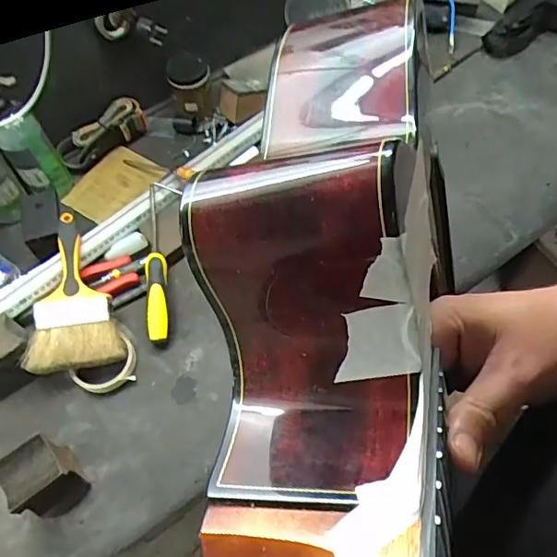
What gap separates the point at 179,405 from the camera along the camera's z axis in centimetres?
68.2

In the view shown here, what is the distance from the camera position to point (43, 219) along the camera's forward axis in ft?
2.610

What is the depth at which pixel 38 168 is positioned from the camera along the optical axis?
2.641ft

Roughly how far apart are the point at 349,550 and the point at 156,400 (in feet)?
1.759

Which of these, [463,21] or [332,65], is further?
[463,21]

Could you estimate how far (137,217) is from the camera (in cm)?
81.6

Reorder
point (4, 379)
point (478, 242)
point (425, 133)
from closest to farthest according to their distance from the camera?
1. point (4, 379)
2. point (478, 242)
3. point (425, 133)

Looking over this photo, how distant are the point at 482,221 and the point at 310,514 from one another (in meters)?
0.695

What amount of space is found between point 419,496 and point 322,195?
12.3 cm

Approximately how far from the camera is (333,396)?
0.838 feet

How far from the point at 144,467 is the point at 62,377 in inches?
6.57

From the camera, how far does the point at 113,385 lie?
69.9 centimetres

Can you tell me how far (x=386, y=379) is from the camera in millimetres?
247

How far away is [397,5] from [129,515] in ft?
1.995

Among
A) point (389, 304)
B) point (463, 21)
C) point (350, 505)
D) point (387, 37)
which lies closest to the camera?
point (350, 505)

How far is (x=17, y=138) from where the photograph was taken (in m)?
0.769

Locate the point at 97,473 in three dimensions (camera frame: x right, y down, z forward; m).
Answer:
(-0.225, 0.242, 0.658)

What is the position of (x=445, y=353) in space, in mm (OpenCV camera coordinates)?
(89, 40, 284)

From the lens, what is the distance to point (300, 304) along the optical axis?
247 millimetres

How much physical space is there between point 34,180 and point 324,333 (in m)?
0.714

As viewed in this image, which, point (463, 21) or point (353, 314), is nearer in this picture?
point (353, 314)

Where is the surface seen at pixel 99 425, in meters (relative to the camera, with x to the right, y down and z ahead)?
(-0.231, 0.190, 0.684)
